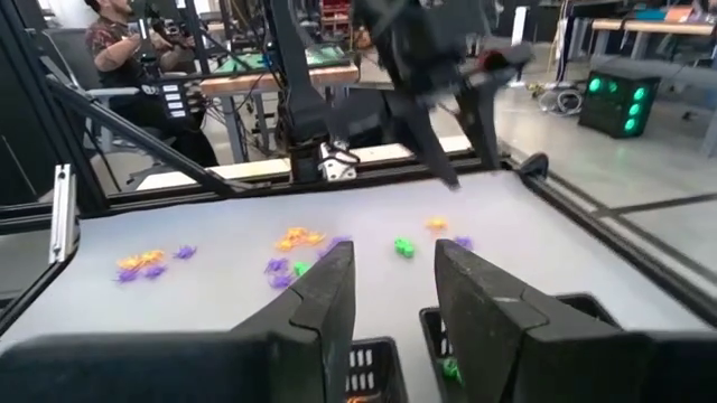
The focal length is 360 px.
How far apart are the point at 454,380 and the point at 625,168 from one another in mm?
2905

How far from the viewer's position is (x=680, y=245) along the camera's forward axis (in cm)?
179.9

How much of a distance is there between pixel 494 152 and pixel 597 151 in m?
3.08

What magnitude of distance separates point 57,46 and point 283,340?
8.737 feet

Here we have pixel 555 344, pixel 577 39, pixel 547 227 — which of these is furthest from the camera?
pixel 577 39

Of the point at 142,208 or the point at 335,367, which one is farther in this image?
the point at 142,208

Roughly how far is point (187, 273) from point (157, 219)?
0.577ft

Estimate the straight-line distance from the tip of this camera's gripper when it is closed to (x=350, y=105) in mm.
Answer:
210

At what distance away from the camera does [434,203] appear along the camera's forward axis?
0.58m

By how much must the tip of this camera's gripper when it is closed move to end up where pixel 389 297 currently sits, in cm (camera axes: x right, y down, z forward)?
(2.5, 8.7, 30.1)

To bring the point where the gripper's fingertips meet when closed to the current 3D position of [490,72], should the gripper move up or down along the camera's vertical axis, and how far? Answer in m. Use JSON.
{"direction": "up", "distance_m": 0.131}

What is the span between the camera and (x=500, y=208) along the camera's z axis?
1.816 feet

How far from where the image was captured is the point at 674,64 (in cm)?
283.8

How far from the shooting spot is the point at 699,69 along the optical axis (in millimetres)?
2635

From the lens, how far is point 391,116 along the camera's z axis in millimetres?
309

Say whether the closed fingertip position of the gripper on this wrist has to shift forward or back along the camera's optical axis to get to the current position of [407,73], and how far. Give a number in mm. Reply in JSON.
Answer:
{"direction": "forward", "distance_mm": 193}

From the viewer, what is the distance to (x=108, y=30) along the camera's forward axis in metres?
1.95

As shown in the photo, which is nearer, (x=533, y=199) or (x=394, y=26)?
(x=394, y=26)

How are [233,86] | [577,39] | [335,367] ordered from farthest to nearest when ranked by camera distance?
[577,39], [233,86], [335,367]

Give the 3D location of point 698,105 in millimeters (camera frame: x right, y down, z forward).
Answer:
(2737, -783, 2919)

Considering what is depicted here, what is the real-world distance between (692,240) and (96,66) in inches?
129.42

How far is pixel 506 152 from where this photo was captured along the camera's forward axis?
0.70m

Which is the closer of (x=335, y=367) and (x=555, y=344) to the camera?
(x=555, y=344)

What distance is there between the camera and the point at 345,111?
29.8 cm

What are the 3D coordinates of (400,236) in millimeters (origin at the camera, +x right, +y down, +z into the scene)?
(59, 47, 511)

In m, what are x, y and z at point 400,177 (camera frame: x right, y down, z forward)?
(0.076, -0.046, 0.654)

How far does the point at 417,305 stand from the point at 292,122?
13.45 inches
